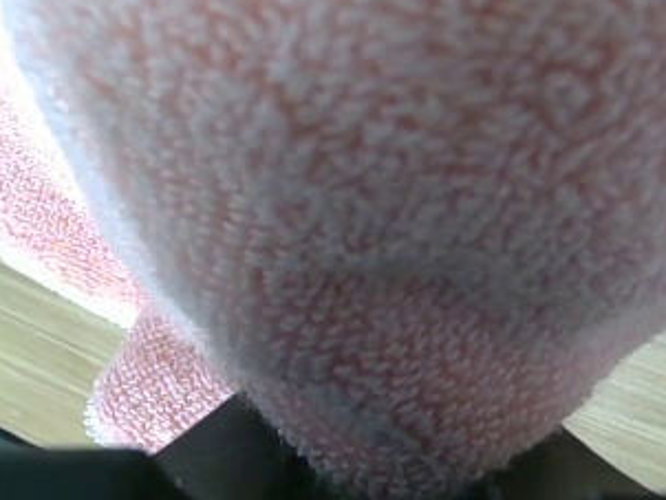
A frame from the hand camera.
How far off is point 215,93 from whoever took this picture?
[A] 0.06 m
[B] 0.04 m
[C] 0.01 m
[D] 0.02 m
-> A
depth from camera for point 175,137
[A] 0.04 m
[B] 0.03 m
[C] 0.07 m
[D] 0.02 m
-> C
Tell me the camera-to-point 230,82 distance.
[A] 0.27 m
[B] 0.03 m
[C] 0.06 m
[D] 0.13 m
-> C
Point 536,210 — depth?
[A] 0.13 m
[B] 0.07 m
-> B
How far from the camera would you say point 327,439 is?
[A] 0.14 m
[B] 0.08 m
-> B
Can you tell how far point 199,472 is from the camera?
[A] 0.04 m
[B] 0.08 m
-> B
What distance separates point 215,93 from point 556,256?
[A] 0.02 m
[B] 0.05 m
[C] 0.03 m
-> C
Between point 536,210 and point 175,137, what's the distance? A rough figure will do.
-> 0.03 m
